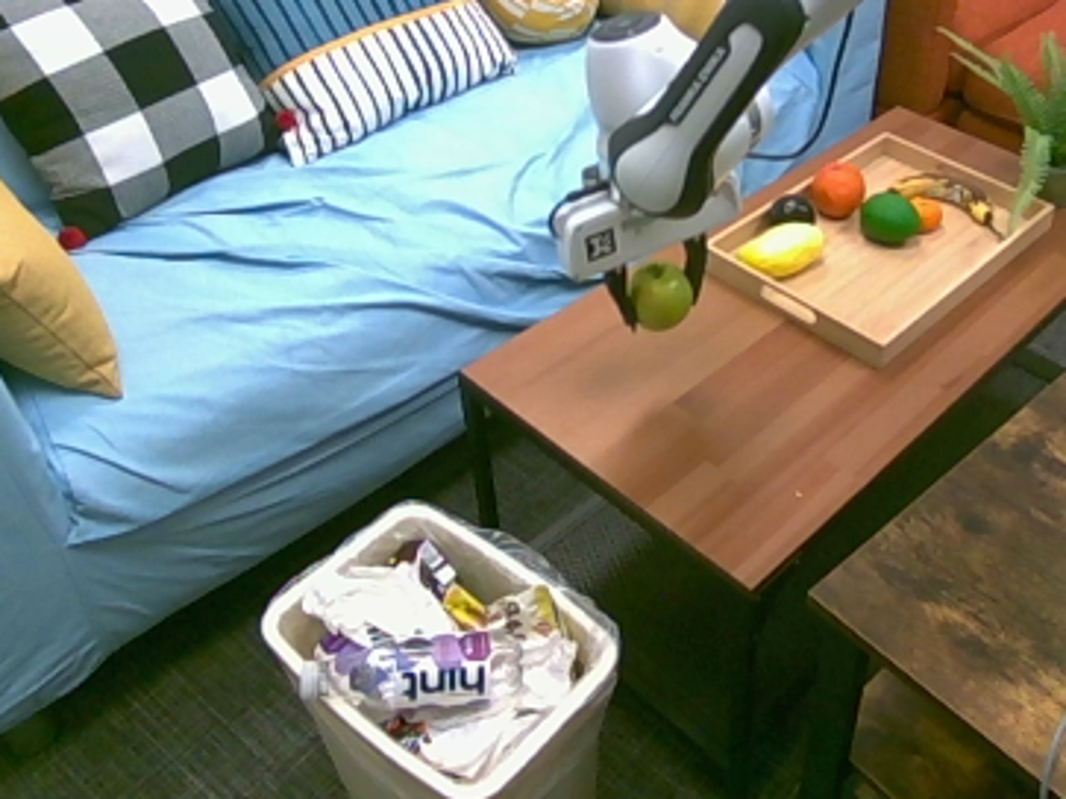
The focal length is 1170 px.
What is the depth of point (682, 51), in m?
1.052
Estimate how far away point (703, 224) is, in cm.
121.7
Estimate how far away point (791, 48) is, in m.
0.902
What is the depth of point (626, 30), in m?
1.052
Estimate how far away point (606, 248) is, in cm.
117.2
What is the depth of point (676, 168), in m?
0.977
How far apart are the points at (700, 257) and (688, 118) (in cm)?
31.6
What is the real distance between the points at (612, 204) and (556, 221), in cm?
5.7
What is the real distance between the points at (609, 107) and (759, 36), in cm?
22.6
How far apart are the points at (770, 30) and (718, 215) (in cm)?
35.6
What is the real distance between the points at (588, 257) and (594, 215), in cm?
4.7
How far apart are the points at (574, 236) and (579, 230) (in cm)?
0.8
